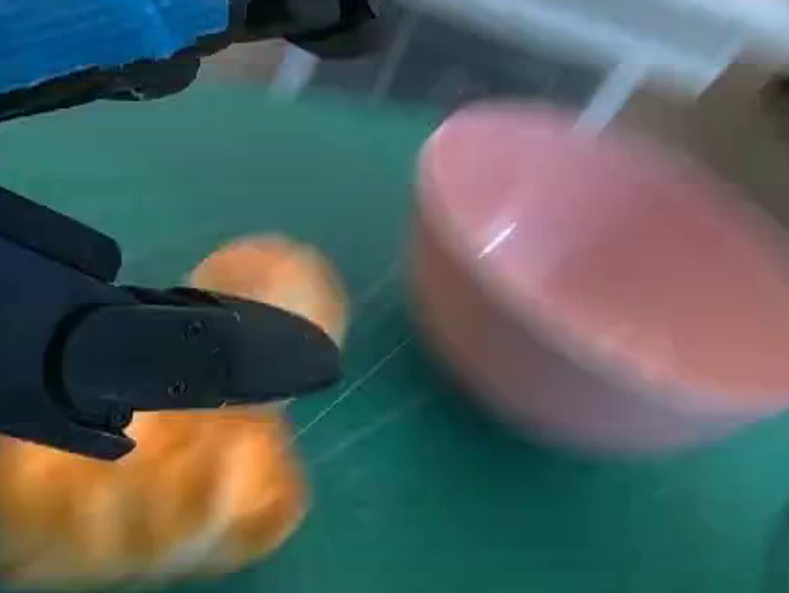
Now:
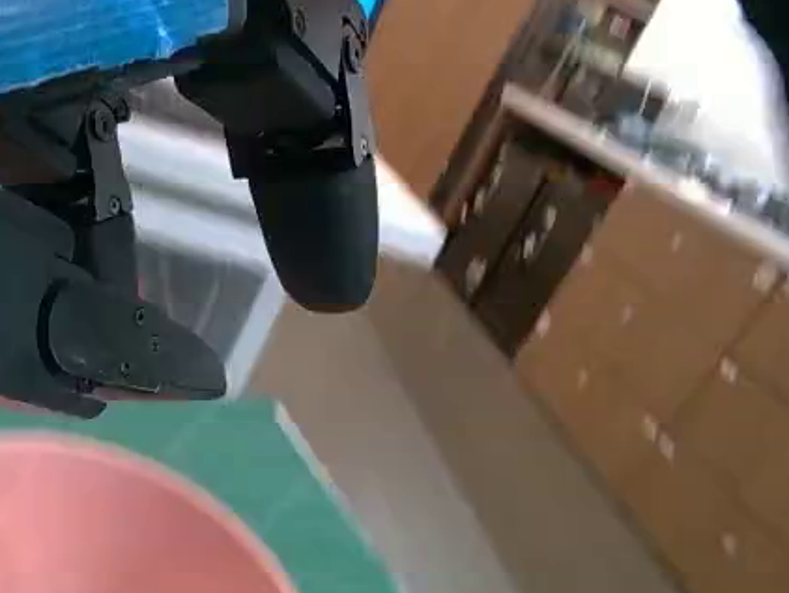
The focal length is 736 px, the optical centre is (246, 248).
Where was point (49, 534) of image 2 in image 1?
[541, 184]
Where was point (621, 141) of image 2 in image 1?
out of view
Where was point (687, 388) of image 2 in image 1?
out of view
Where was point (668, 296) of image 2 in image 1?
out of view
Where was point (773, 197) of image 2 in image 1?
out of view
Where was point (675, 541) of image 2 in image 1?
out of view
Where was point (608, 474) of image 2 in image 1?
out of view
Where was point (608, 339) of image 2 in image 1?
out of view
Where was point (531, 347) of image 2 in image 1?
out of view
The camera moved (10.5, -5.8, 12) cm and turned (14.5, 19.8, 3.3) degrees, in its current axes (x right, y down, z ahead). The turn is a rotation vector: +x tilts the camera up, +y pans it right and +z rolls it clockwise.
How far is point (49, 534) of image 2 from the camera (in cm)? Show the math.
Match in image 1: (541, 184)
Lens distortion: small
Without the rotation = (541, 184) rotated by (-14.5, -19.8, -3.3) degrees = (274, 362)
Disparity in x = 274 - 49 = 225 px
Pixels from centre = 274 - 246 = 28 px
Depth = (focal length * move right - pixels from centre * move ahead) / disparity = (736 * 10.5 - 28 * 12) / 225 = (7728 - 336) / 225 = 7392 / 225 = 32.9 cm
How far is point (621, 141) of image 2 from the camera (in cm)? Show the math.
Match in image 1: out of view, so can't triangulate
Depth ~ 272.3 cm
